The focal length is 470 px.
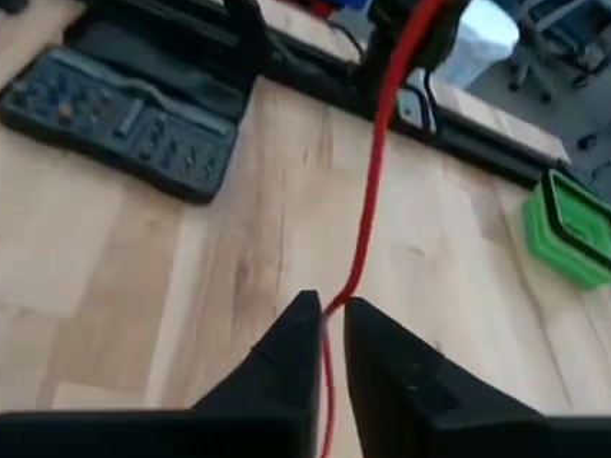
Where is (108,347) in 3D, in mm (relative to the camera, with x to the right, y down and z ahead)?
(-110, 65, 252)

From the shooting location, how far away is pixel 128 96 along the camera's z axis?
34.7 centimetres

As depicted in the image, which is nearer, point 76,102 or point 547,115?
point 76,102

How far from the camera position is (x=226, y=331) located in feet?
0.96

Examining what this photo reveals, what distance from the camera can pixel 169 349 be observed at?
0.27 meters

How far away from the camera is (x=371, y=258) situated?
0.40 meters

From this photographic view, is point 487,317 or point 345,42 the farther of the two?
point 345,42

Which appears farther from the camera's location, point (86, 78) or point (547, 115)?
point (547, 115)

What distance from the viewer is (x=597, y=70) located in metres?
3.61

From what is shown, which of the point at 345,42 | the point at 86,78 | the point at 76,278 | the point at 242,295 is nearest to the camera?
the point at 76,278

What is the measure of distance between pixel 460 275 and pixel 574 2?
3248 mm

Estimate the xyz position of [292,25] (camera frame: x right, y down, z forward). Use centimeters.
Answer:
(-1.7, -25.2, 57.5)

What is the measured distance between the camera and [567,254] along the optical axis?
504 millimetres

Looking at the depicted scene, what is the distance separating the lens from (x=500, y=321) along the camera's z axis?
1.394ft

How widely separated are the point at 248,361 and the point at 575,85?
438.0cm

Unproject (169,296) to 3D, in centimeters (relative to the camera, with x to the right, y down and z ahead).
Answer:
(-8.5, 4.2, 28.6)

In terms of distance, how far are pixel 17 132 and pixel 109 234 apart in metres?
0.10

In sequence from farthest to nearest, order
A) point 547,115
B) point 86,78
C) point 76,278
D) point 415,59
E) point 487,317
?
1. point 547,115
2. point 415,59
3. point 487,317
4. point 86,78
5. point 76,278

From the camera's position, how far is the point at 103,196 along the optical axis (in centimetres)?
30.7

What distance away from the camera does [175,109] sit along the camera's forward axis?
1.184 feet

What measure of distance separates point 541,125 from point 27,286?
10.875 feet

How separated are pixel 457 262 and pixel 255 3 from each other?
31.1 cm

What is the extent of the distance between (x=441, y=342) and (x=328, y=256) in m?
0.11
